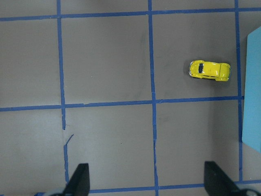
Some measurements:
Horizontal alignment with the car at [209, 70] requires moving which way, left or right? right
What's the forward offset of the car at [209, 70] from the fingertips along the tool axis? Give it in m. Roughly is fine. 0.33
